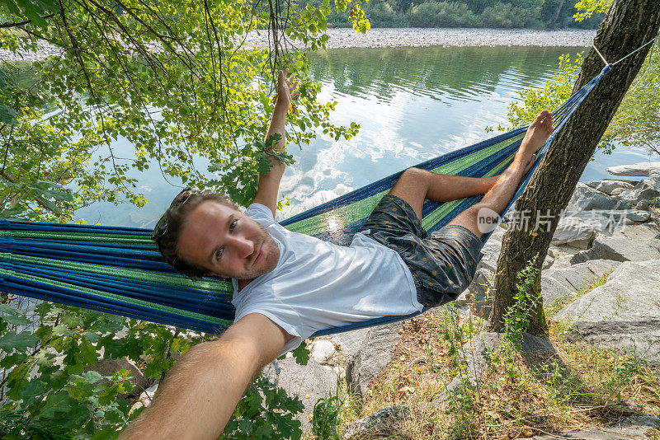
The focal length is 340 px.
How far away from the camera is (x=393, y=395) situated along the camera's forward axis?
2.23 metres

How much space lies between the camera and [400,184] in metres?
2.08

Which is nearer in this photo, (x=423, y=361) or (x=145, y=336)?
(x=145, y=336)

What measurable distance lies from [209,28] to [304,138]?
0.93 metres

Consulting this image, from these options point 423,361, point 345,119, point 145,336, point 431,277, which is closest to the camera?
point 145,336

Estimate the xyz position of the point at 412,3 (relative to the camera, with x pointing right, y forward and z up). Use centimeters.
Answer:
(763, 3180, 2013)

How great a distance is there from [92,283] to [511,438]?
1928mm

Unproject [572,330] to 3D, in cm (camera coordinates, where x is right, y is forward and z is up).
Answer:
(167, 236, -76)

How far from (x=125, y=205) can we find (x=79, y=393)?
19.9 feet

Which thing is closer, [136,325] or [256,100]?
[136,325]

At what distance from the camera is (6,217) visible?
41.1 inches

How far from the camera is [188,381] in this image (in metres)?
0.82

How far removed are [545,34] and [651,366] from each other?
40.2 m

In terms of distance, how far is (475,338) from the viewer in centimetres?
233

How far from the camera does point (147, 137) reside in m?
2.43

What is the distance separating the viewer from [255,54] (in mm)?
2141

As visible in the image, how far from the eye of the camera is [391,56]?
20.8 meters

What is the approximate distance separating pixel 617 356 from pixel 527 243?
2.67 ft

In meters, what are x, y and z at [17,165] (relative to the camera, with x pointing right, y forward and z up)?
(-1.91, 2.10, 0.34)

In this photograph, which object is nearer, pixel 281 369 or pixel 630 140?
pixel 281 369

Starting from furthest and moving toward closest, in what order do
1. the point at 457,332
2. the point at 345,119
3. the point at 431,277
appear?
the point at 345,119 > the point at 457,332 > the point at 431,277

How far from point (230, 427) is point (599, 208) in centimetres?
743

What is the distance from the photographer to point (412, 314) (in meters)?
1.56
